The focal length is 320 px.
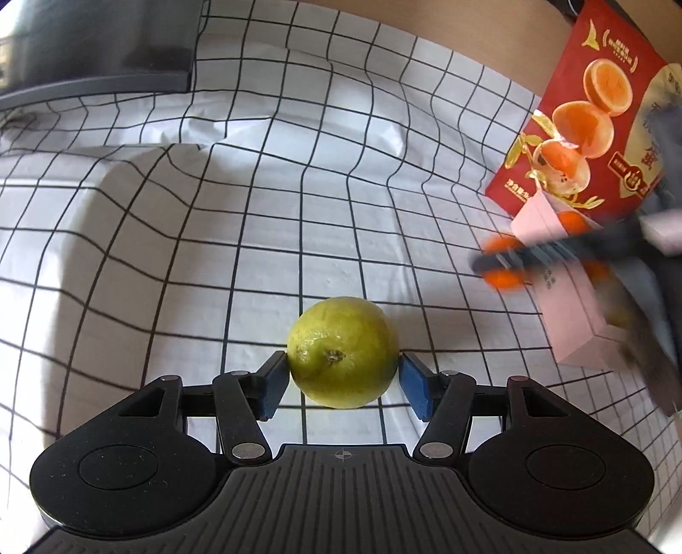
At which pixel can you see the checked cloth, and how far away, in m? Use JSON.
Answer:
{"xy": [212, 212], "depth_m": 0.242}

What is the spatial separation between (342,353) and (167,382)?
68mm

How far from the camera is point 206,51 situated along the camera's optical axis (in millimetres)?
234

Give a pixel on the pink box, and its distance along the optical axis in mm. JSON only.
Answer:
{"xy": [571, 307], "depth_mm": 242}

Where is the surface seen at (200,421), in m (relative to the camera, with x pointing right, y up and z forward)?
(-0.075, -0.074, 0.146)

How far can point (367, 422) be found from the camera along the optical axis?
0.574ft

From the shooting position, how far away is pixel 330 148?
0.291 meters

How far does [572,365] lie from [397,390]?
0.201 metres

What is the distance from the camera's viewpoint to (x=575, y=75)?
0.234m

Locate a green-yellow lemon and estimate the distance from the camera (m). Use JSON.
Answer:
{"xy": [343, 351], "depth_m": 0.126}

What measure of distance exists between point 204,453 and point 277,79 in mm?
321

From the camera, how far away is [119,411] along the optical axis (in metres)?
0.065

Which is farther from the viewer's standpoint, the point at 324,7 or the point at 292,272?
the point at 324,7

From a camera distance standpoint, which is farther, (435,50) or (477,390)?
(435,50)

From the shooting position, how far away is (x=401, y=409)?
7.28 inches

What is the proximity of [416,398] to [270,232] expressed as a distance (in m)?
0.178

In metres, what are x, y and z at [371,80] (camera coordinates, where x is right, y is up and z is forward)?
(0.033, 0.218, 0.297)

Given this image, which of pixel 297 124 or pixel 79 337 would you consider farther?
pixel 297 124

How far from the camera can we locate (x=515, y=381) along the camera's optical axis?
0.287ft

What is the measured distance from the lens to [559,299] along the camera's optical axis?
10.26 inches
